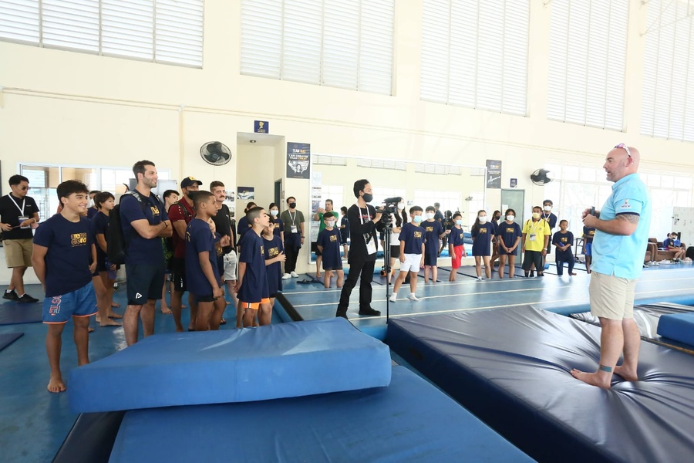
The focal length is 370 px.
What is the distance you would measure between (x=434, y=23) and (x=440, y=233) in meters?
5.49

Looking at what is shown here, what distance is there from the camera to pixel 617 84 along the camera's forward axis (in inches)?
458

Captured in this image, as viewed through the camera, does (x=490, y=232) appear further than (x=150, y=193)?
Yes

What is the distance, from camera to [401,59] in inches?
348

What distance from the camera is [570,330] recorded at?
136 inches

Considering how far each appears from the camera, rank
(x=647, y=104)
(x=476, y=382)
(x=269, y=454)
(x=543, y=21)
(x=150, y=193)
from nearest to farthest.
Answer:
(x=269, y=454), (x=476, y=382), (x=150, y=193), (x=543, y=21), (x=647, y=104)

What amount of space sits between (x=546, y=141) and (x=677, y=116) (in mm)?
6225

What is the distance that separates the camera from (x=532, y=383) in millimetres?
2326

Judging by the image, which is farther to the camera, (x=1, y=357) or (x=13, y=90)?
(x=13, y=90)

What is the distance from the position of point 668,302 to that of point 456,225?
3568mm

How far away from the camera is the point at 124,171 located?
6949 millimetres

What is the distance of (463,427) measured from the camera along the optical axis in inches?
73.1

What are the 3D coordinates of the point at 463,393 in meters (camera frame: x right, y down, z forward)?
(0.81, 1.13, 2.59)

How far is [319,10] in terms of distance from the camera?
8.32 m

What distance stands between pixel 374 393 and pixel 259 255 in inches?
69.8

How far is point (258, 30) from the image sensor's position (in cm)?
788

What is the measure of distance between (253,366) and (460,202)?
445 inches

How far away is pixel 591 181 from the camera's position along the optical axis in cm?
1149

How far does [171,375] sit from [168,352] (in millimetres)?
287

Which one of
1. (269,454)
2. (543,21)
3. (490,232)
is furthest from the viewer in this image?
(543,21)

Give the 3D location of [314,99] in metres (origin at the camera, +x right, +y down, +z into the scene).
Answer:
(-0.71, -2.93, 8.22)

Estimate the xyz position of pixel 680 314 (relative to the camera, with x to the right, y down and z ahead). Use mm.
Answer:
(3286, 817, 3656)

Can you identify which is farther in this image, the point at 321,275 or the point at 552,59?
the point at 552,59
